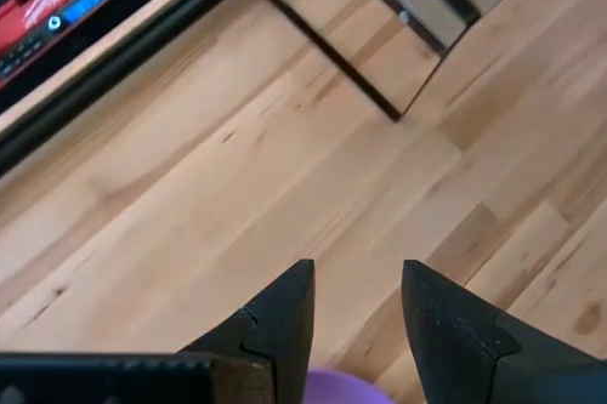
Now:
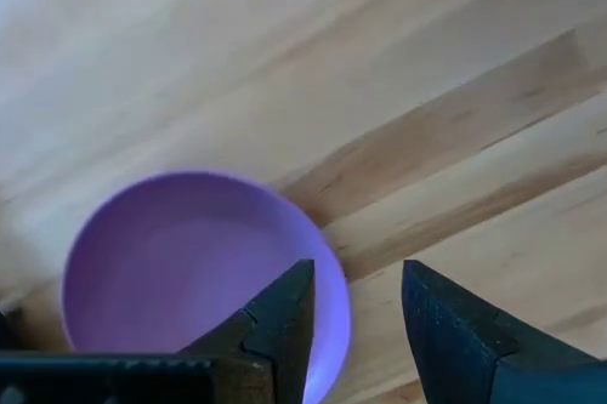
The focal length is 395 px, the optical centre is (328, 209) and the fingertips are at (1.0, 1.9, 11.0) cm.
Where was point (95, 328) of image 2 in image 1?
out of view
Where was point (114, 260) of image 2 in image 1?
out of view
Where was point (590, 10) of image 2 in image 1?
[486, 188]
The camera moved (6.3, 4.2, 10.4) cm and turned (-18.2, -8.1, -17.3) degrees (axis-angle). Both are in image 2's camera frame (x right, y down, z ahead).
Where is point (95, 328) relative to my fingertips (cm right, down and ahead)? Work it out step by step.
Match in image 1: out of view, so can't triangulate
Depth by eye ~ 27.3 cm
Right of the camera ~ -16.3 cm
Down from the camera ~ 8.3 cm
Offset = (right, down, depth) - fingertips = (-16.3, 8.3, 27.3) - (1.0, 1.9, 11.0) = (-17.3, 6.4, 16.3) cm
Between the fingers? no
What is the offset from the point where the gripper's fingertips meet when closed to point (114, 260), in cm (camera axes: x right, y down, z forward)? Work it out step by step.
Match in image 1: out of view, so can't triangulate
Depth by eye ~ 26.7 cm
Right of the camera = (x - centre x) * depth / focal length = (114 - 328) * 26.7 / 395 = -14.5 cm
Down from the camera = (y - centre y) * depth / focal length = (260 - 209) * 26.7 / 395 = 3.4 cm
Offset = (right, down, depth) - fingertips = (-14.5, 3.4, 26.7) - (1.0, 1.9, 11.0) = (-15.5, 1.5, 15.7) cm
Between the fingers? no
